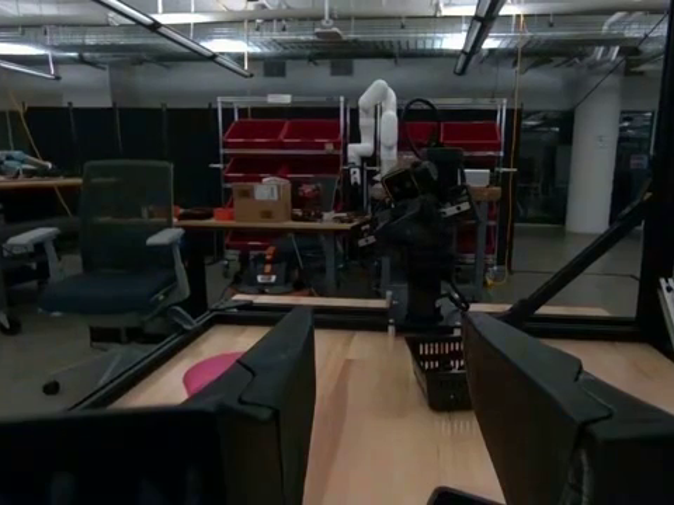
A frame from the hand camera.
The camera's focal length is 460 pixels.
Input: camera to the point at (117, 51) distance pls
A) 353.0 cm
B) 534.0 cm
C) 233.3 cm
D) 807.9 cm
Output: B
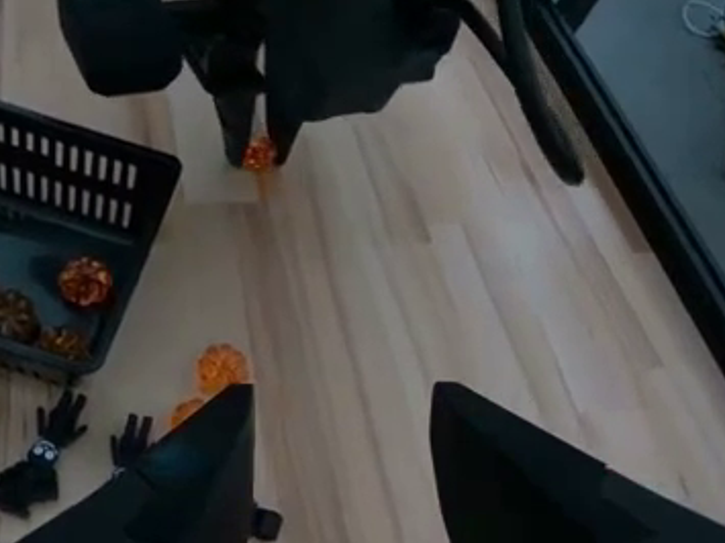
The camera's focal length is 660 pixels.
Input: camera to the point at (5, 531) distance pls
A) 15.2 cm
B) 22.9 cm
C) 34.6 cm
Output: B
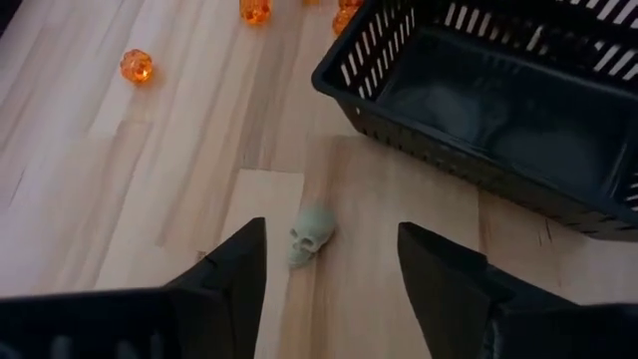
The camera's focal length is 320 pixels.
Input: camera to the point at (427, 37) distance pls
A) 20.3 cm
B) 11.7 cm
Output: A
